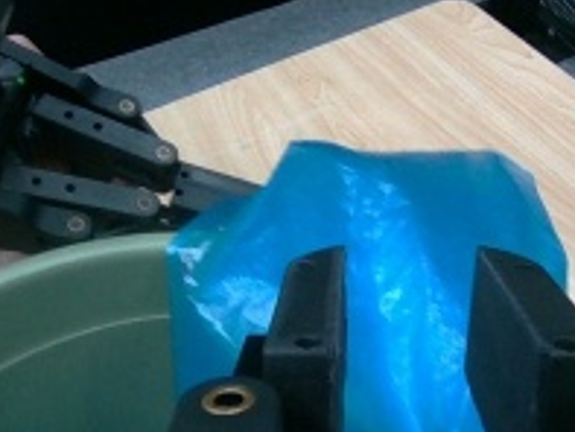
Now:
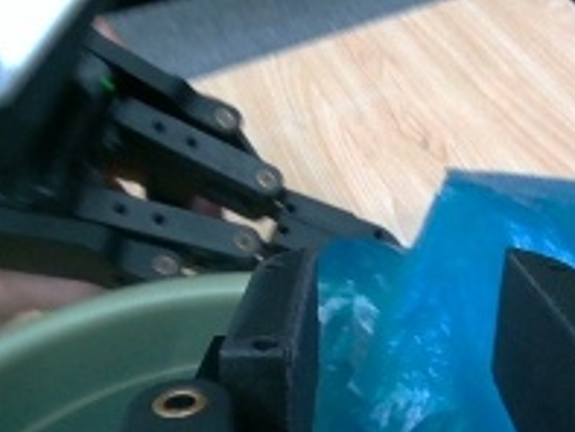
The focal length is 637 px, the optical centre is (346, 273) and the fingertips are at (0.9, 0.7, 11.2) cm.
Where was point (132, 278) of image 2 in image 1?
[50, 238]
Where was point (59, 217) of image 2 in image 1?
out of view
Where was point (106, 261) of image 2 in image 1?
[25, 223]
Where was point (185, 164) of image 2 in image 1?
[93, 145]
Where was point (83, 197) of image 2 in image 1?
[5, 173]
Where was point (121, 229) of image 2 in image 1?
[37, 196]
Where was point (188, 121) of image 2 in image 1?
[94, 109]
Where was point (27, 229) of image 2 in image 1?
out of view
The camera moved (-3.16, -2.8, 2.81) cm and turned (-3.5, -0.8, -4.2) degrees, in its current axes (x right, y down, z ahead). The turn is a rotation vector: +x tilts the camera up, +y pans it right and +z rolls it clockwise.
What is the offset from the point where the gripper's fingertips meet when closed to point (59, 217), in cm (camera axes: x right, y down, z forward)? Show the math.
Match in image 1: out of view, so can't triangulate
Estimated depth ≈ 16.1 cm
Right of the camera = (x - centre x) · depth / focal length = (59 - 346) · 16.1 / 637 = -7.3 cm
Down from the camera = (y - centre y) · depth / focal length = (217 - 273) · 16.1 / 637 = -1.4 cm
Offset = (right, down, depth) - fingertips = (-7.3, -1.4, 16.1) - (0.9, 0.7, 11.2) = (-8.2, -2.1, 4.9) cm
Between the fingers? no
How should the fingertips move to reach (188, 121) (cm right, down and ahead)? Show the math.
Match in image 1: (94, 109)
Lens distortion: small
Corrected for the turn = (94, 109) rotated by (3.5, 0.8, 4.2) degrees = (114, 50)
Parallax in x = 114 - 188 = -74 px
Pixels from centre = 114 - 346 = -232 px
Depth = (focal length · move right - pixels from centre · move ahead) / parallax = (637 · (-3.16) - (-232) · 2.81) / (-74) = (-2012.92 - (-651.92)) / (-74) = -1361 / (-74) = 18.4 cm
Right of the camera = (x - centre x) · depth / focal length = (188 - 346) · 18.4 / 637 = -4.6 cm
Down from the camera = (y - centre y) · depth / focal length = (121 - 273) · 18.4 / 637 = -4.4 cm
Offset = (right, down, depth) - fingertips = (-4.6, -4.4, 18.4) - (0.9, 0.7, 11.2) = (-5.5, -5.1, 7.2) cm
Between the fingers? no
